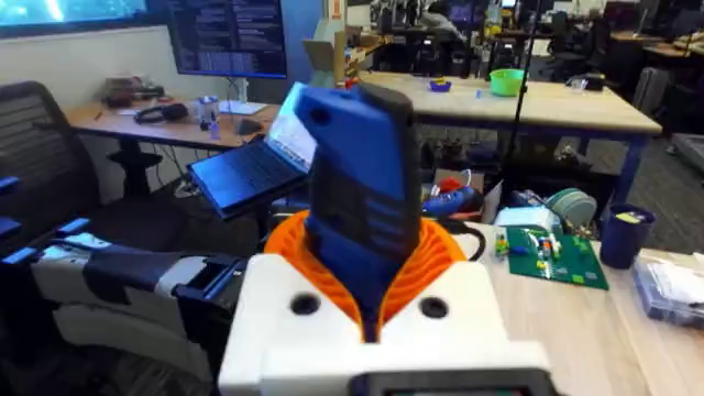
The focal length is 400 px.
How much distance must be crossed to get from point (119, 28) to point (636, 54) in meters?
5.501

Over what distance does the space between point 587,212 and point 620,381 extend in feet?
2.004

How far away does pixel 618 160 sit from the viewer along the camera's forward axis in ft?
10.949

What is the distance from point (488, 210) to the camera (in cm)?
105.5

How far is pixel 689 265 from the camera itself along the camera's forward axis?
72.9 cm

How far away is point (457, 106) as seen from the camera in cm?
217.9

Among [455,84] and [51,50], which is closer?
[51,50]

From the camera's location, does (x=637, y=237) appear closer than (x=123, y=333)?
No

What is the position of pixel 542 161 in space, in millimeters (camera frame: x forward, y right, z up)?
(2395, 1106, 185)

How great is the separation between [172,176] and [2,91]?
4.672ft

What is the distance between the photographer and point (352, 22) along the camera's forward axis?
5432 millimetres

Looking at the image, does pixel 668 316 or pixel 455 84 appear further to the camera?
pixel 455 84

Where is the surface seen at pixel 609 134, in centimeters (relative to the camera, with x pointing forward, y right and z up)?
(191.6, 120.6, 27.4)

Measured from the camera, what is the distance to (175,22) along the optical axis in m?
1.930

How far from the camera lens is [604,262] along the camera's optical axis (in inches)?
29.02

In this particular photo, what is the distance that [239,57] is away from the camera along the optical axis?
1.904m

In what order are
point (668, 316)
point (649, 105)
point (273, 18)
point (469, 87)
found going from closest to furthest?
point (668, 316), point (273, 18), point (469, 87), point (649, 105)

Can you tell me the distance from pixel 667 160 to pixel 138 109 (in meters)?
4.021

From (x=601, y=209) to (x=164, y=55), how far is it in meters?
2.781

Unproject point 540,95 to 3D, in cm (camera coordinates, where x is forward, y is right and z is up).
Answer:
(241.3, 110.2, 58.3)

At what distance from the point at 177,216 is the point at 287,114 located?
0.835 metres

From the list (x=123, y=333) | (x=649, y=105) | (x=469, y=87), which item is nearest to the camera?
(x=123, y=333)

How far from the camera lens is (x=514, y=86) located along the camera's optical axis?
7.716ft
